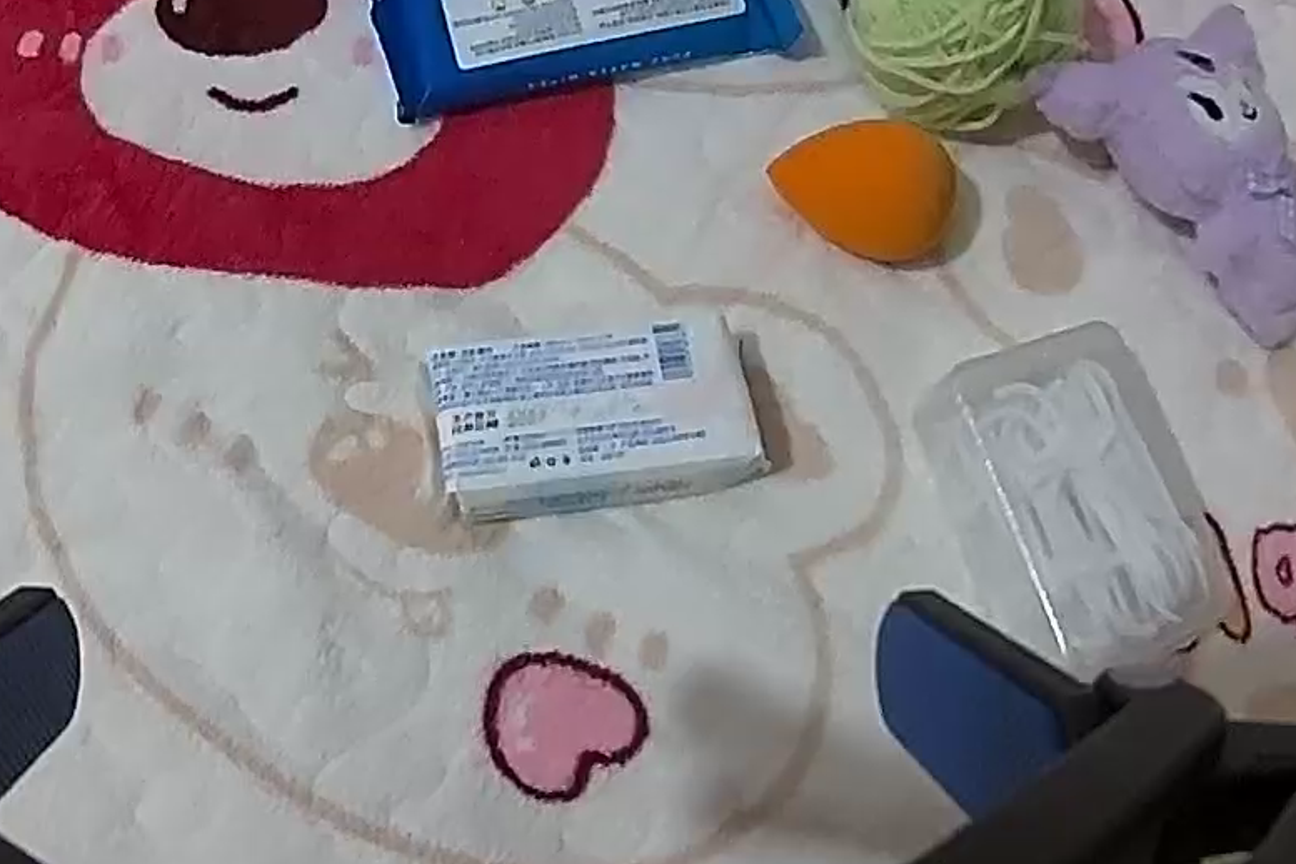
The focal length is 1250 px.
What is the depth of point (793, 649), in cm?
29.5
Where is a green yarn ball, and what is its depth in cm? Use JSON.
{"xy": [966, 7], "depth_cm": 31.9}
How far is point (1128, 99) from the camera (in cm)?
32.6
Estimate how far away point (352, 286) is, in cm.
34.3
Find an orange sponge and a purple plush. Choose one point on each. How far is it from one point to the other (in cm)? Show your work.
Orange sponge: at (873, 180), depth ≈ 33.0 cm
Purple plush: at (1188, 120), depth ≈ 31.8 cm
Gap in the image plane ≈ 10.1 cm
Depth gap = 33.0 - 31.8 = 1.2 cm
Straight-line distance = √(gap in the image plane² + depth gap²) = √(10.1² + 1.2²) = 10.2 cm
